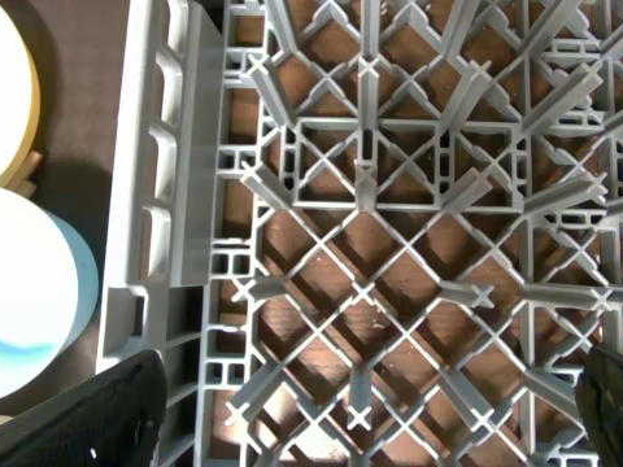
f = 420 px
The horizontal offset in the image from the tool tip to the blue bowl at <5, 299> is two hundred thirty-six millimetres left.
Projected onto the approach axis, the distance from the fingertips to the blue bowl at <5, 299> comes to one hundred fifty-six millimetres.
